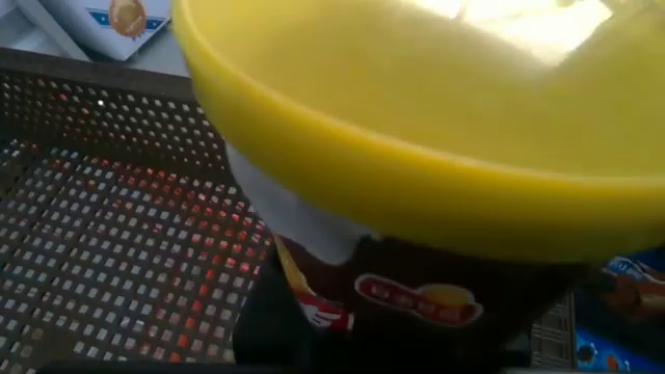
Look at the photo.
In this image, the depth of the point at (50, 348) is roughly 224 millimeters.
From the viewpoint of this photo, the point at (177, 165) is 277 millimeters away.
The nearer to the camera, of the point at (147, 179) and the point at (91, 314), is the point at (91, 314).
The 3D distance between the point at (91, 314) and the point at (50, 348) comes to 30 millimeters.
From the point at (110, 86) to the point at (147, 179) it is 78 millimeters.
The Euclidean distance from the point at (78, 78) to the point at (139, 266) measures 141 millimeters.
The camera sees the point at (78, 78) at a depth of 239 millimeters.
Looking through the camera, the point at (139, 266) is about 248 millimeters away.
